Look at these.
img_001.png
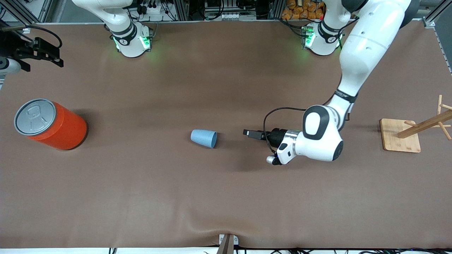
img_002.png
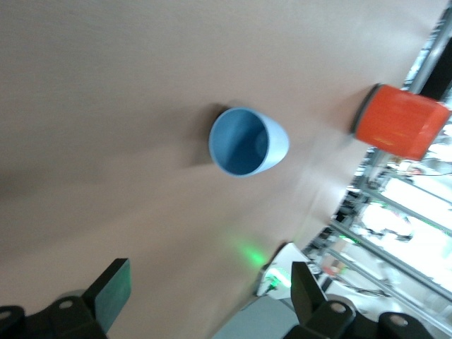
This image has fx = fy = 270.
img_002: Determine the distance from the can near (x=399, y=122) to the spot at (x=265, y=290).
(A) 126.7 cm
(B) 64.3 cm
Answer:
B
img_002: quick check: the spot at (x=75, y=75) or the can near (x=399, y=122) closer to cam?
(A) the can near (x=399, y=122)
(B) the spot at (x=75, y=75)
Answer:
B
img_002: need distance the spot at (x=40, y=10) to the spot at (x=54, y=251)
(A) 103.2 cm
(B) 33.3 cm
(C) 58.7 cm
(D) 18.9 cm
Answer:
D
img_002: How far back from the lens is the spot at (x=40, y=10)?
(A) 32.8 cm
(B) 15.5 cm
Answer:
B
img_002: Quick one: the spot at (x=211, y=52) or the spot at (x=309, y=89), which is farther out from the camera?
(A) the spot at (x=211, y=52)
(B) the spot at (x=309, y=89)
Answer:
B
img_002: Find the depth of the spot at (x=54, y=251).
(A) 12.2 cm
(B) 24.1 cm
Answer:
B
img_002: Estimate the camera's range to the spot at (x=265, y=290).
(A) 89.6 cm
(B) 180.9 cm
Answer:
A
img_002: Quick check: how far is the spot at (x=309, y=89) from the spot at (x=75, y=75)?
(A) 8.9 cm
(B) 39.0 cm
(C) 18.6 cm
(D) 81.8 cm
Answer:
B
